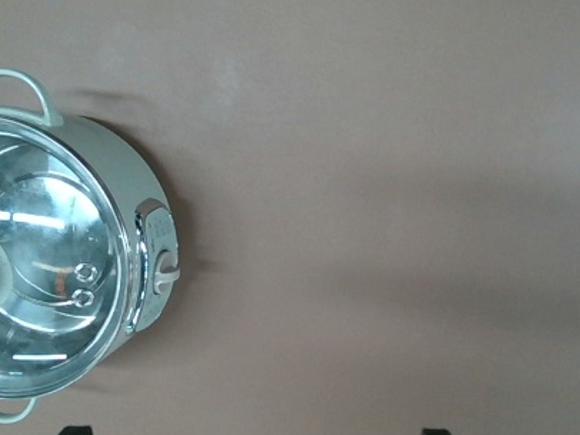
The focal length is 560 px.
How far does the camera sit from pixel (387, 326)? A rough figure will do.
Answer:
It's 57 centimeters away.
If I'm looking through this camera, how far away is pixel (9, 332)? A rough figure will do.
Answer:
Roughly 52 centimeters.
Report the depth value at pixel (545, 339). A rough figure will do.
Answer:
It's 56 centimeters away.
